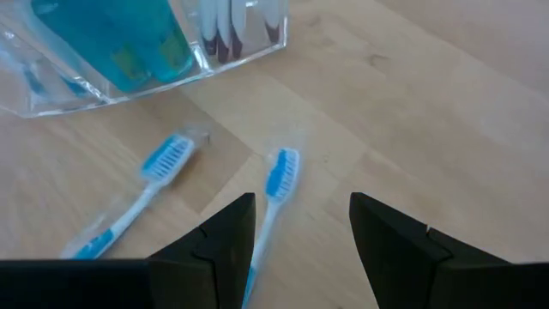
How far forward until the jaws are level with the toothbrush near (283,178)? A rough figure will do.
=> 4 cm or so.
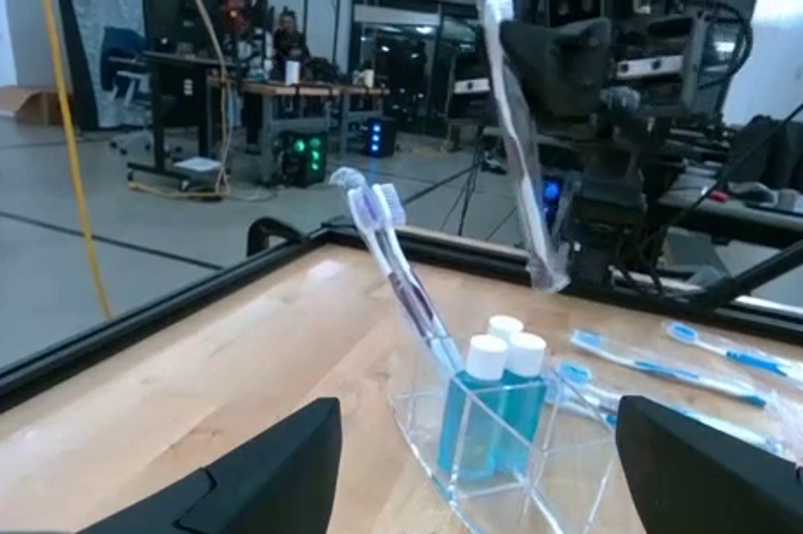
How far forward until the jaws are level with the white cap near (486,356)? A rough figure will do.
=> 21 cm or so.
